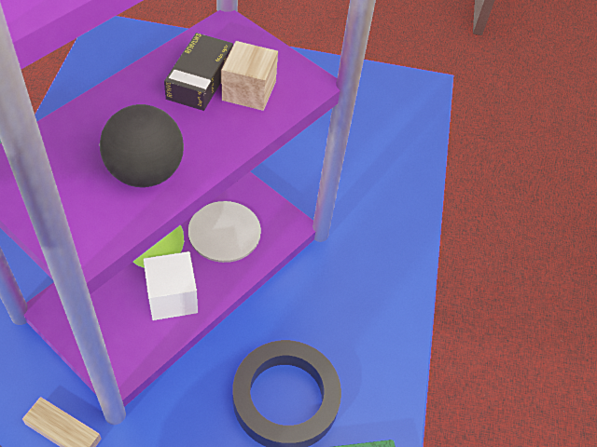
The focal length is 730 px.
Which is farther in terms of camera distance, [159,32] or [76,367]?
[159,32]

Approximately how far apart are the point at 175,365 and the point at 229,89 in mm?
308

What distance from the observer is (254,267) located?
0.84 m

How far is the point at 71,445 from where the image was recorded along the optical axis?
704 millimetres

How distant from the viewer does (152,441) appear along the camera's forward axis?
72.8cm

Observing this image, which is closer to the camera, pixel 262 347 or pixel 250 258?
pixel 262 347

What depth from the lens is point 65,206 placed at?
583 mm

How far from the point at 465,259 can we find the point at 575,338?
0.32 meters

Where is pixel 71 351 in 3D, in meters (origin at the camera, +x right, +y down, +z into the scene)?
(-0.239, 0.135, 0.758)

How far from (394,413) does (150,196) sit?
0.36 m

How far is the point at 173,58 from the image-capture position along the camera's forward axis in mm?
693

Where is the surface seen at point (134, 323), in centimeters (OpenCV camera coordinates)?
(-17.7, 10.9, 78.3)

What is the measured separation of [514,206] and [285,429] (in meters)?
1.45

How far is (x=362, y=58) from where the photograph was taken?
65.4 centimetres

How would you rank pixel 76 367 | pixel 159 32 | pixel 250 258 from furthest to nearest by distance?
pixel 159 32 → pixel 250 258 → pixel 76 367

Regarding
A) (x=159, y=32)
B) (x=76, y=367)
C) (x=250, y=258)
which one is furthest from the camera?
(x=159, y=32)

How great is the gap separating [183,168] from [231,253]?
240 mm

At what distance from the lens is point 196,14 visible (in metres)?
2.38

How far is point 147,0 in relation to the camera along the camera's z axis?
240.4 cm

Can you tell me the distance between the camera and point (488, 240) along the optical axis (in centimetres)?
193.9

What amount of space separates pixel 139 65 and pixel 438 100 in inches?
19.82

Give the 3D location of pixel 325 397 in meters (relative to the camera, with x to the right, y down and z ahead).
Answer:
(0.027, 0.178, 0.745)
